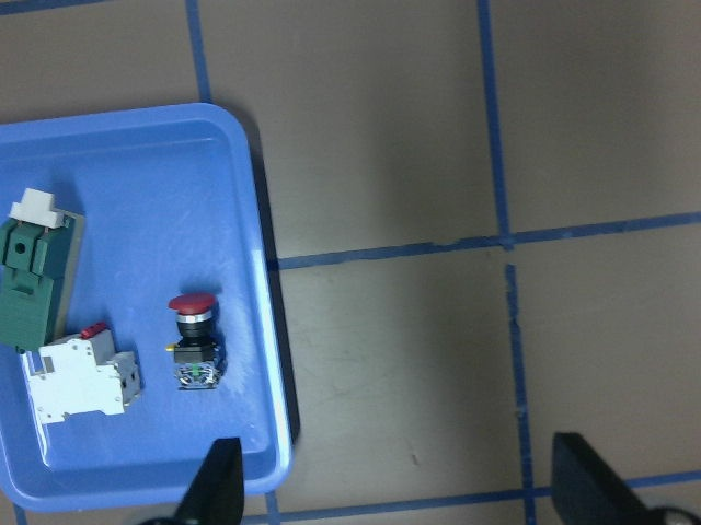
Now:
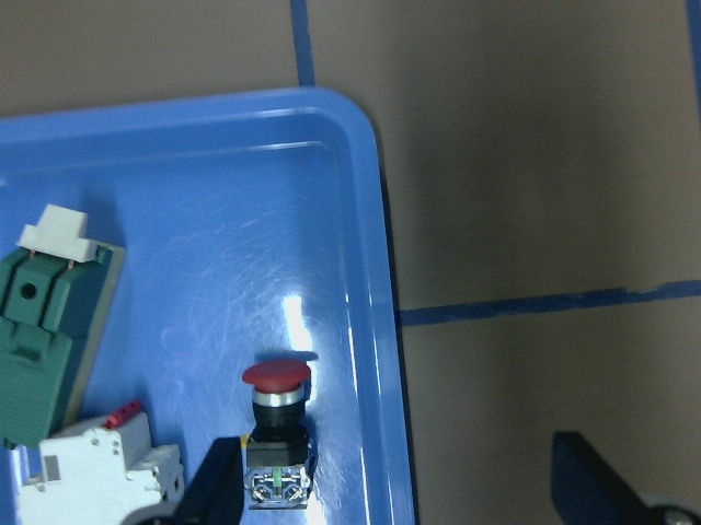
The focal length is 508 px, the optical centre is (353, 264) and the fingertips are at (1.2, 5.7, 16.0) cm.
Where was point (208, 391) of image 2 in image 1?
[151, 315]
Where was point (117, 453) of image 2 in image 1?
[90, 354]
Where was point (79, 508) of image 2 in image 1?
[68, 389]
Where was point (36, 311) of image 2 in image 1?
[27, 261]
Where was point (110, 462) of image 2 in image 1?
[85, 360]
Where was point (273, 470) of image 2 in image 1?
[192, 365]
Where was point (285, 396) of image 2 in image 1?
[197, 316]
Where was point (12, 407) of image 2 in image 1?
[19, 325]
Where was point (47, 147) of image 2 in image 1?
[23, 146]
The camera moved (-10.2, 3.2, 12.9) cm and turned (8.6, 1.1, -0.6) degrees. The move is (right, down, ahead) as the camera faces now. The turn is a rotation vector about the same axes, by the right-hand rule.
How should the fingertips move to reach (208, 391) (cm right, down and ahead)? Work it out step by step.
Same point in image 1: (151, 315)
Lens distortion: small
Corrected for the turn = (151, 315) rotated by (-8.6, -1.1, 0.6) degrees = (133, 392)
Parallax in x = 133 - 208 = -75 px
Pixels from centre = 133 - 353 = -220 px
Depth = (focal length * move right - pixels from centre * move ahead) / parallax = (508 * (-10.2) - (-220) * 12.9) / (-75) = (-5181.6 - (-2838)) / (-75) = -2343.6 / (-75) = 31.2 cm
Right of the camera = (x - centre x) * depth / focal length = (208 - 353) * 31.2 / 508 = -8.9 cm
Down from the camera = (y - centre y) * depth / focal length = (391 - 264) * 31.2 / 508 = 7.8 cm
Offset = (right, down, depth) - fingertips = (-8.9, 7.8, 31.2) - (1.2, 5.7, 16.0) = (-10.1, 2.1, 15.2) cm
Between the fingers? no
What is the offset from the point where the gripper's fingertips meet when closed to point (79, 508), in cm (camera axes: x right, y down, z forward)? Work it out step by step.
Same point in image 1: (68, 389)
Lens distortion: small
Corrected for the turn = (68, 389) rotated by (-8.6, -1.1, 0.6) degrees = (38, 472)
Parallax in x = 38 - 79 = -41 px
Pixels from centre = 38 - 353 = -315 px
Depth = (focal length * move right - pixels from centre * move ahead) / parallax = (508 * (-10.2) - (-315) * 12.9) / (-41) = (-5181.6 - (-4063.5)) / (-41) = -1118.1 / (-41) = 27.3 cm
Right of the camera = (x - centre x) * depth / focal length = (79 - 353) * 27.3 / 508 = -14.7 cm
Down from the camera = (y - centre y) * depth / focal length = (508 - 264) * 27.3 / 508 = 13.1 cm
Offset = (right, down, depth) - fingertips = (-14.7, 13.1, 27.3) - (1.2, 5.7, 16.0) = (-15.9, 7.4, 11.3) cm
Between the fingers? no
